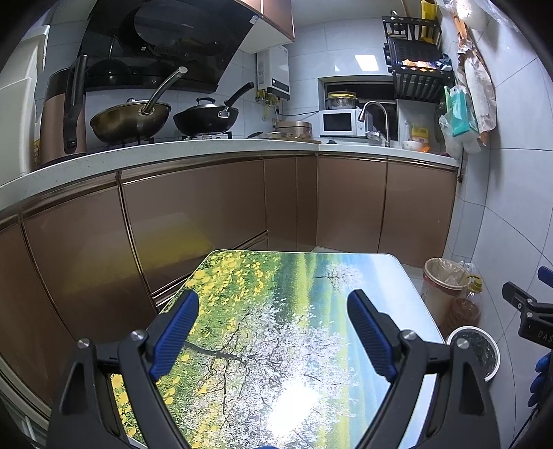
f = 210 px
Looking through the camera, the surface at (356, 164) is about 116 cm away.
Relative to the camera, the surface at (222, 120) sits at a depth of 82 cm.
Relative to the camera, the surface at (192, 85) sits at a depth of 94 cm.
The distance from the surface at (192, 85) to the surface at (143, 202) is 94 cm.
